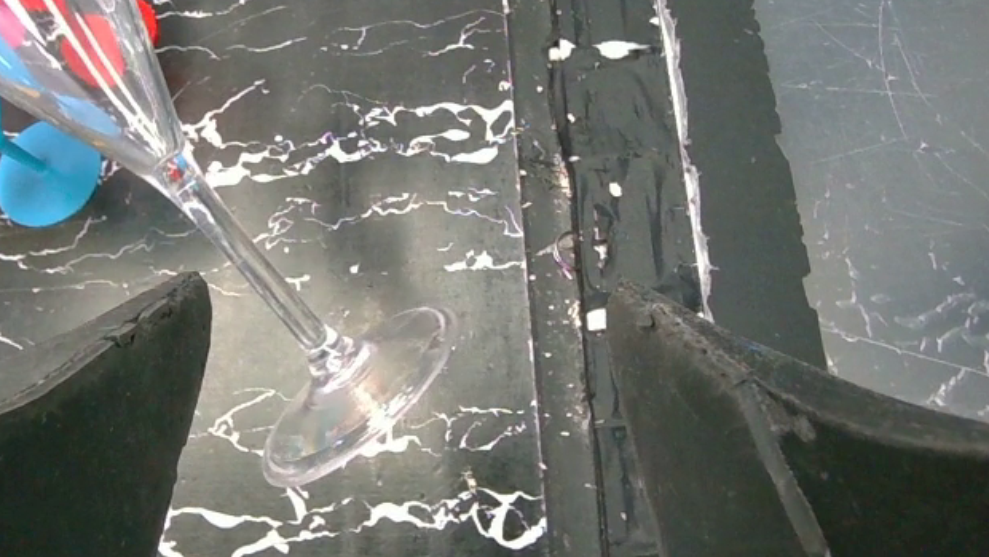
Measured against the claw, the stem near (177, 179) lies left.
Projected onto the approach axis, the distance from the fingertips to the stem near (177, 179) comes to 4.3 cm.
